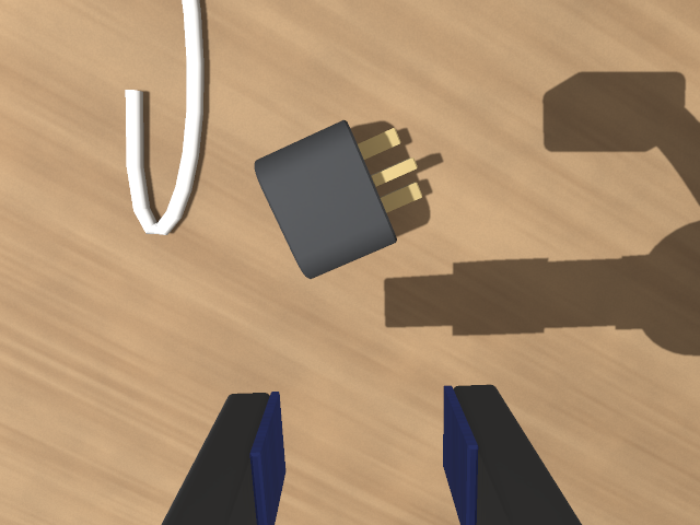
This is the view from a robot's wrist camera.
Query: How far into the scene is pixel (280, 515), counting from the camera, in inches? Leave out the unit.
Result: 8.9
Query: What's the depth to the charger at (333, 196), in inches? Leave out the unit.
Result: 5.9
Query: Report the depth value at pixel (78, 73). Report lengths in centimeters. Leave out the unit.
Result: 18.3
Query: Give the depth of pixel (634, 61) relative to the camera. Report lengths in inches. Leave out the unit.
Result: 7.1
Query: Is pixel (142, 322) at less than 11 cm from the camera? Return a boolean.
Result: False
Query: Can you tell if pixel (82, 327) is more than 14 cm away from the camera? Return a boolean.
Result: True
